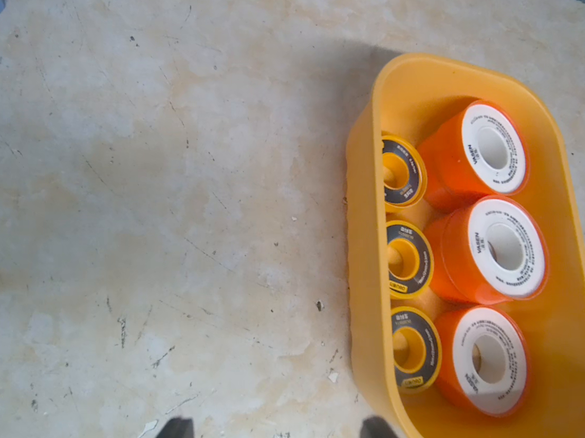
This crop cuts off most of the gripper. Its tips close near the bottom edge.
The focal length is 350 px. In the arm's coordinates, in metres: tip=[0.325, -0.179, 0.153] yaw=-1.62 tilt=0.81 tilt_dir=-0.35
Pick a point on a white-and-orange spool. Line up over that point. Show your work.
White-and-orange spool: pixel (473, 154)
Going straight down, the gripper lands at: (217, 387)
Offset right in the image ≈ 0.172 m
Offset up in the image ≈ 0.149 m
Image right, in the arm's axes = (cos(yaw), sin(yaw)) = (cos(-1.62), sin(-1.62)) = (-0.049, -0.999)
Image up, in the arm's axes = (-sin(yaw), cos(yaw)) = (0.999, -0.049)
Move = offset right × image right + offset up × image up = 0.172 × (-0.049, -0.999) + 0.149 × (0.999, -0.049) = (0.140, -0.179) m
Goal = tip + move = (0.325, -0.179) + (0.140, -0.179) = (0.465, -0.358) m
Distance to move = √(0.140² + (-0.179)²) = 0.227 m
Lined up to begin with (within 0.02 m)? 0.227 ≥ 0.02, so no
